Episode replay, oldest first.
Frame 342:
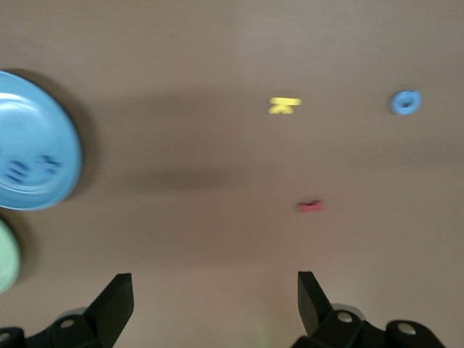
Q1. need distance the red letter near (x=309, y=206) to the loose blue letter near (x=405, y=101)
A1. 7.6 in.

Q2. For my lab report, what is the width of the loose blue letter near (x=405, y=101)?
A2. 1.5 in.

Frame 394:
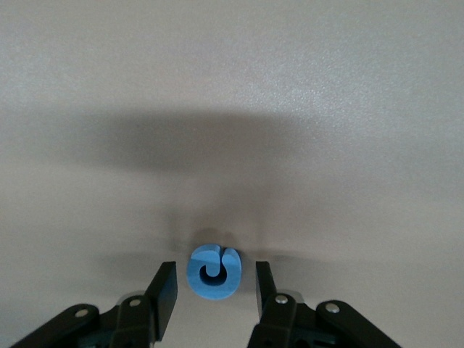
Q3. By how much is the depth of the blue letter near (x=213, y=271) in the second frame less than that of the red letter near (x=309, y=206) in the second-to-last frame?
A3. 10.7 in.

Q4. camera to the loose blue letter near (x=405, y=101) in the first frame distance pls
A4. 14.5 in.

